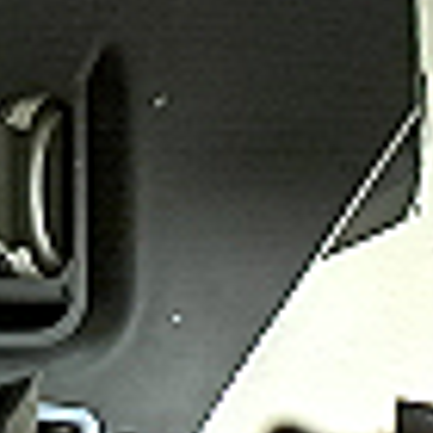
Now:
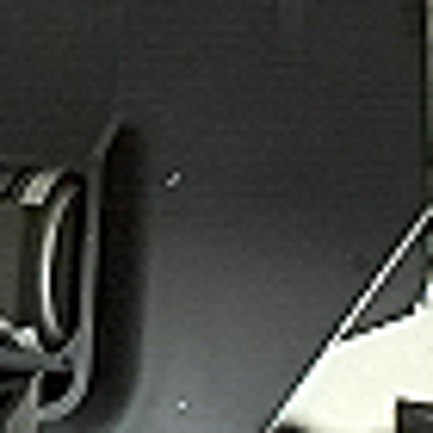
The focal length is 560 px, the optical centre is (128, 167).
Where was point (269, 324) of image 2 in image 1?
[261, 237]
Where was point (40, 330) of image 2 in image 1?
[34, 252]
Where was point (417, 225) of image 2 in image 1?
[405, 126]
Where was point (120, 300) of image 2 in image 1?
[113, 224]
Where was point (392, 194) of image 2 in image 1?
[379, 100]
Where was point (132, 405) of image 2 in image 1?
[131, 324]
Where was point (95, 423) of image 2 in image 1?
[97, 338]
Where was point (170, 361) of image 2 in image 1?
[165, 280]
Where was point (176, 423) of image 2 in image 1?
[171, 337]
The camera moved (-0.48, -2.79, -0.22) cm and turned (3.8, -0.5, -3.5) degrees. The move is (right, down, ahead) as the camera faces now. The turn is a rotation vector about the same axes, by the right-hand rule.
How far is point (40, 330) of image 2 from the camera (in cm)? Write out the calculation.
Match in image 1: (34, 252)
Lens distortion: small
With the camera's turn undone = (34, 252) rotated by (-3.8, 0.5, 3.5) degrees = (32, 284)
Shift in y = 284 − 330 = -46 px
Pixels from centre = 284 − 167 = 117 px
Depth = (focal length × move down − pixels from centre × move ahead) / shift = (560 × (-2.79) − 117 × (-0.22)) / (-46) = (-1562.4 − (-25.74)) / (-46) = -1536.66 / (-46) = 33.4 cm
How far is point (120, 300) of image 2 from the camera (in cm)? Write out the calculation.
Match in image 1: (113, 224)
Lens distortion: small
With the camera's turn undone = (113, 224) rotated by (-3.8, 0.5, 3.5) degrees = (113, 261)
Shift in y = 261 − 300 = -39 px
Pixels from centre = 261 − 167 = 94 px
Depth = (focal length × move down − pixels from centre × move ahead) / shift = (560 × (-2.79) − 94 × (-0.22)) / (-39) = (-1562.4 − (-20.68)) / (-39) = -1541.72 / (-39) = 39.5 cm
